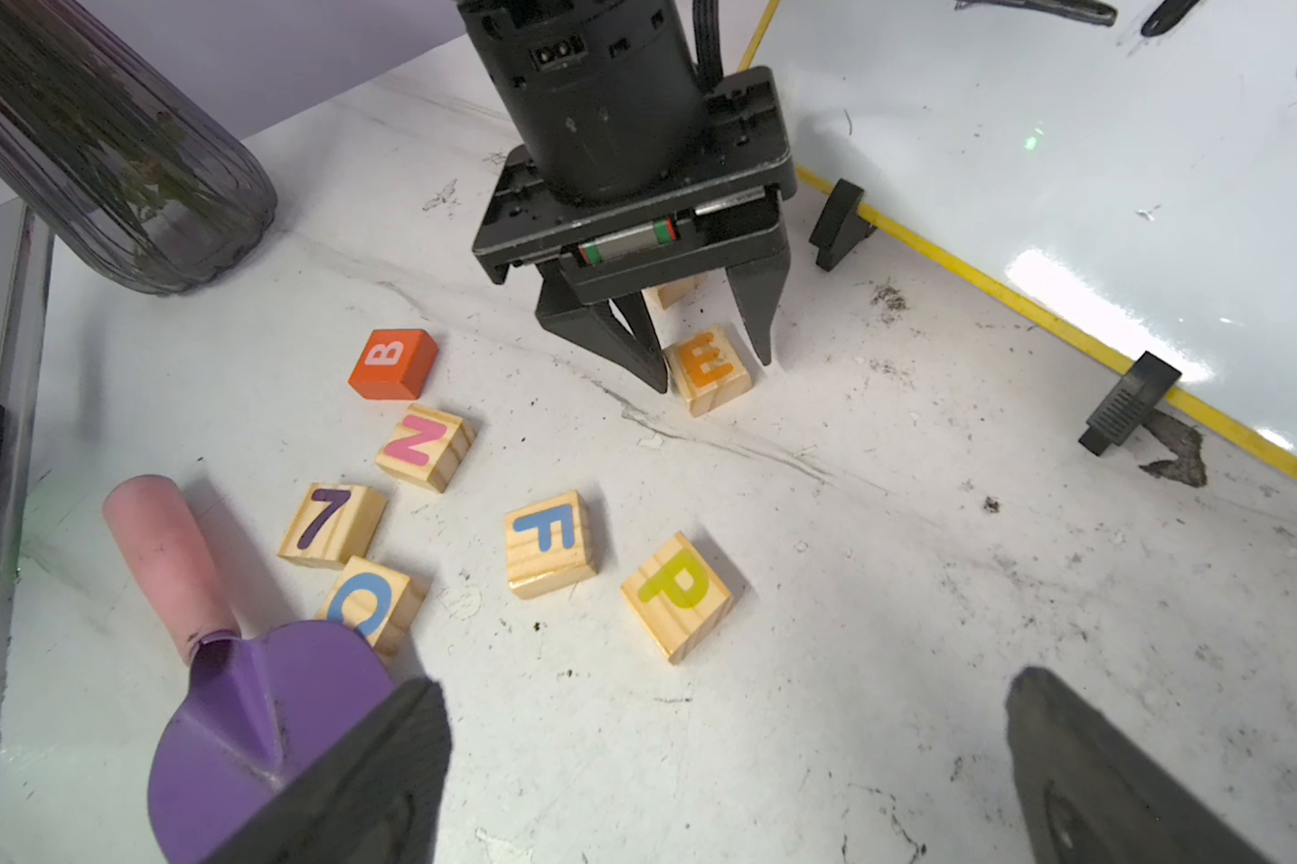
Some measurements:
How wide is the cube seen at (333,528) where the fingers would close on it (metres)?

0.032 metres

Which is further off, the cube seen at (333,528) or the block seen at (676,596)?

the cube

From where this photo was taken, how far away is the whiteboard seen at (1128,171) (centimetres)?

22.5 centimetres

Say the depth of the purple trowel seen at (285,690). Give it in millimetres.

206 millimetres

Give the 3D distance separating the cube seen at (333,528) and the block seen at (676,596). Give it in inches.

5.8 inches

